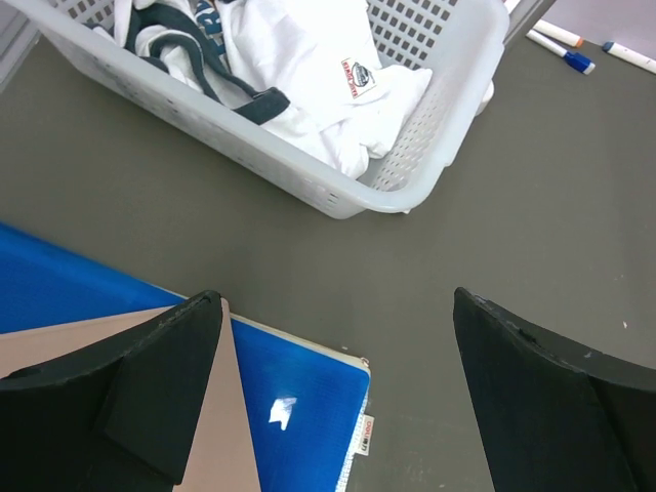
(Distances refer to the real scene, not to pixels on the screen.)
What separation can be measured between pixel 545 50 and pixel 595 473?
0.58 meters

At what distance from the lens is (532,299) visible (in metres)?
0.36

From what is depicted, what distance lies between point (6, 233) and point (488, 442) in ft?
1.09

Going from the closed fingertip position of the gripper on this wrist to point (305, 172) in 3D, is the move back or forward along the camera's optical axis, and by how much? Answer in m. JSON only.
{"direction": "forward", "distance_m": 0.092}

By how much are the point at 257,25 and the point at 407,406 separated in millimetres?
337

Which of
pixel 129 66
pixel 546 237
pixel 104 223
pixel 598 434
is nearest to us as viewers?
pixel 598 434

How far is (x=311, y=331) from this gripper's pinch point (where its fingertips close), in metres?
0.17

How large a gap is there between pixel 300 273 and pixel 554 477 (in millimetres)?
255

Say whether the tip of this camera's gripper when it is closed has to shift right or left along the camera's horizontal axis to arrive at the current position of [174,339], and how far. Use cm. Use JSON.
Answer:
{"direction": "left", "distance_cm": 4.4}

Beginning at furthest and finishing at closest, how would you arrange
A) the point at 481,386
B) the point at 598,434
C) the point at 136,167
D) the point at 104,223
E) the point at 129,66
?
1. the point at 136,167
2. the point at 104,223
3. the point at 129,66
4. the point at 481,386
5. the point at 598,434

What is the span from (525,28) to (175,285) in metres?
0.37

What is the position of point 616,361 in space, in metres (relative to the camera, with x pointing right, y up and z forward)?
(0.057, -0.023, 0.079)

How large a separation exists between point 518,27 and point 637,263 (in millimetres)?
266

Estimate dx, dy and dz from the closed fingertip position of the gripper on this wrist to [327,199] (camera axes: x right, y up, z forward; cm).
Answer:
(-0.5, 5.5, 15.7)

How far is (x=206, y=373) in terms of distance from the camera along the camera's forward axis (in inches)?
5.23

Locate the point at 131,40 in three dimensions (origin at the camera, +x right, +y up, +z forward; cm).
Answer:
(-15.9, 16.2, 31.2)

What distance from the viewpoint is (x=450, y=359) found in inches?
12.75

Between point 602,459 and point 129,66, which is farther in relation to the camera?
point 129,66

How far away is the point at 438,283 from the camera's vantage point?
0.35 metres

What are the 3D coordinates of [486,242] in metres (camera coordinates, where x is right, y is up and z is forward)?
(0.144, 0.004, 0.376)

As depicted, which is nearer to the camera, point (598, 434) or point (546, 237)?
point (598, 434)

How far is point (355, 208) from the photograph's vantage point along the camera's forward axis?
0.32 m

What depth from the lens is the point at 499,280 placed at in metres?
0.36

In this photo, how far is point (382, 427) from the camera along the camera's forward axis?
29.2cm

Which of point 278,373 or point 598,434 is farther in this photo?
point 278,373

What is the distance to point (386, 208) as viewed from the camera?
0.24 m

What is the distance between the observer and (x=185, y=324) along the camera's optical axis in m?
0.12
